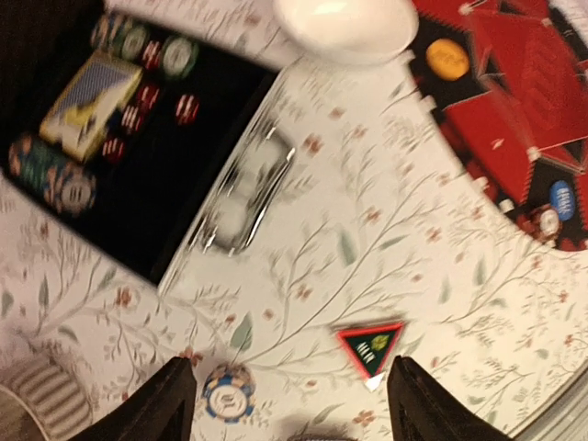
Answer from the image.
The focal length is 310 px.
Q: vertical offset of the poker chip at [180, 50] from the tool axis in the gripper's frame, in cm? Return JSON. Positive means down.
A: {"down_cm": -11.6}
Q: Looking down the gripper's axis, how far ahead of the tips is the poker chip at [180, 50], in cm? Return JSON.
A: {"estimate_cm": 21.6}
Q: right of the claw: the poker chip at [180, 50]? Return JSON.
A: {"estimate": false}
